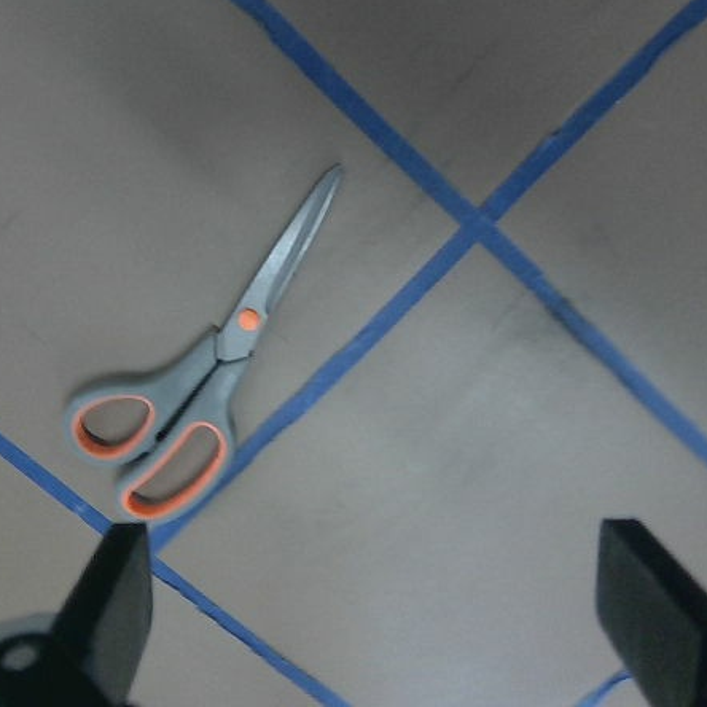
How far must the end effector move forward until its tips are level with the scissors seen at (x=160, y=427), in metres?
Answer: 0.179 metres.
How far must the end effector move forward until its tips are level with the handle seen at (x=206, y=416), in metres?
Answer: 0.176 metres.
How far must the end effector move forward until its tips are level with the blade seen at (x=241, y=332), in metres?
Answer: 0.170 metres.
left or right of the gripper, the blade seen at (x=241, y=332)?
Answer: Left.
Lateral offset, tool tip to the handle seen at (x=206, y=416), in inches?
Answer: 2.4 inches to the left.
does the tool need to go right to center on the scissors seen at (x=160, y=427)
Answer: No.
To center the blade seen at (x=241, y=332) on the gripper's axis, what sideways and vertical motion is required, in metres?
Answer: 0.044 metres to the left / 0.038 metres up.
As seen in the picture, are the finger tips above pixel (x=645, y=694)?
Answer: Yes.
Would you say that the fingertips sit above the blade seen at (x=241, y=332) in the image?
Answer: No.
